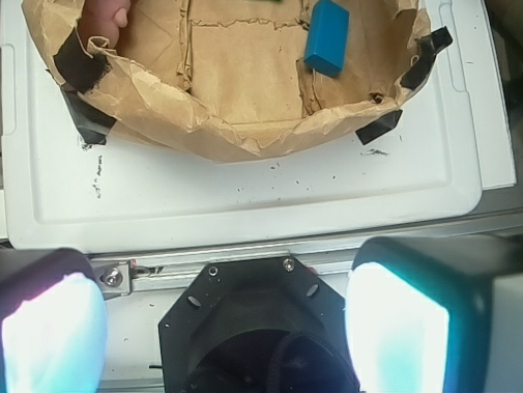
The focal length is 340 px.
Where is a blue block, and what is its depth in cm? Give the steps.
Position in the image: (328, 27)
Edges: (321, 72), (334, 2)
Apparent span = sqrt((334 - 321)^2 + (72 - 2)^2) = 71 px
Real span: about 6.2 cm
Distance from the camera = focal length * real span / apparent span = 340 * 6.2 / 71 = 29.7 cm
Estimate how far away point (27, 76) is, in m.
0.308
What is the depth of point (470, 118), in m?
0.287
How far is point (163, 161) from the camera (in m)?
0.296
